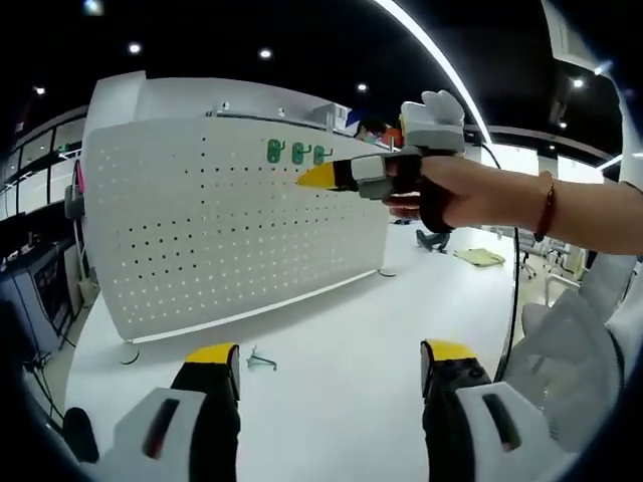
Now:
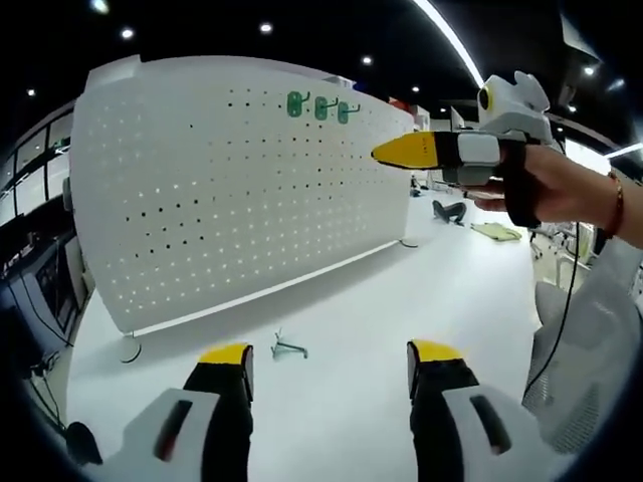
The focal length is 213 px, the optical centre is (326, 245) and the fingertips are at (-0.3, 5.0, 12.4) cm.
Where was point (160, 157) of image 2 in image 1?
[160, 196]
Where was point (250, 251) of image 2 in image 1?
[235, 279]
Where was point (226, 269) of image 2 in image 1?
[215, 293]
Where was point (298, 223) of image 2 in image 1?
[277, 256]
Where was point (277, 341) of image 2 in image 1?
[252, 355]
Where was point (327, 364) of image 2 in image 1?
[304, 377]
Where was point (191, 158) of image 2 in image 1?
[185, 198]
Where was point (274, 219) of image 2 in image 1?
[256, 252]
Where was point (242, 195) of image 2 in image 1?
[229, 231]
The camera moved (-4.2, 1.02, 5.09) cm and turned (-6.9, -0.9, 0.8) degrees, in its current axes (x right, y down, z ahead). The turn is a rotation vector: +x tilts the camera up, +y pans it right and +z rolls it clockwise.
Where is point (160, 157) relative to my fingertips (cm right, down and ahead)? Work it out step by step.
Same point in image 1: (160, 196)
Lens distortion: too large to triangulate
Depth by eye ≈ 18.7 cm
Right of the camera ≈ -20.7 cm
Down from the camera ≈ -11.1 cm
From the fingertips = (right, down, depth) - fingertips = (-20.7, -11.1, 18.7) - (-0.3, 5.0, 12.4) = (-20.4, -16.1, 6.3) cm
Would closing now pinch that exact spot? no
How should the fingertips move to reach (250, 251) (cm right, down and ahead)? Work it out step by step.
Same point in image 1: (235, 279)
Lens distortion: too large to triangulate
Depth by eye ≈ 31.7 cm
Right of the camera ≈ -11.8 cm
Down from the camera ≈ 0.9 cm
From the fingertips = (right, down, depth) - fingertips = (-11.8, 0.9, 31.7) - (-0.3, 5.0, 12.4) = (-11.5, -4.1, 19.3) cm
Would closing now pinch that exact spot? no
